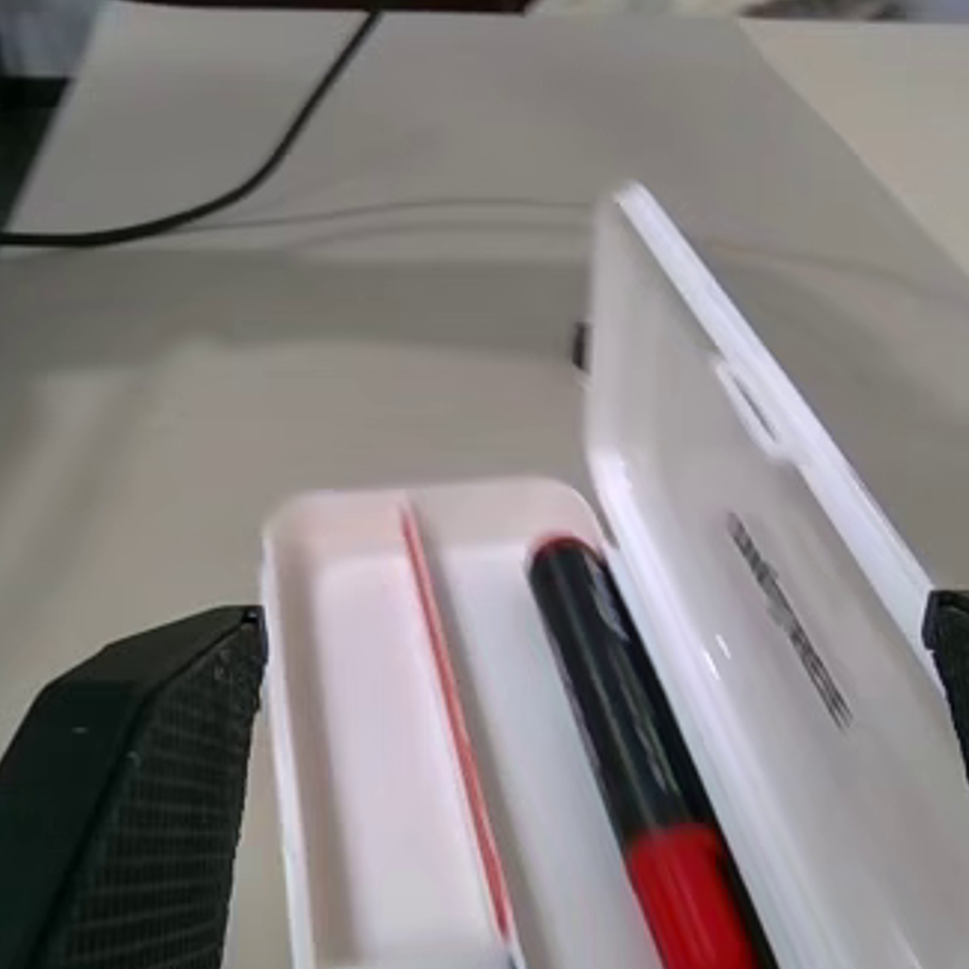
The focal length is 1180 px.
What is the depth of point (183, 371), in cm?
37.6
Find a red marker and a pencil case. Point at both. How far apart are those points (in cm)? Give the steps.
Red marker: at (642, 761), depth ≈ 24.7 cm
Pencil case: at (469, 809), depth ≈ 25.8 cm
Gap in the image plane ≈ 3.9 cm
Depth gap = 25.8 - 24.7 = 1.1 cm
Straight-line distance = sqrt(gap in the image plane^2 + depth gap^2) = sqrt(3.9^2 + 1.1^2) = 4.1 cm
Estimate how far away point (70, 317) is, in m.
0.396
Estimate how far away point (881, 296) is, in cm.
45.2
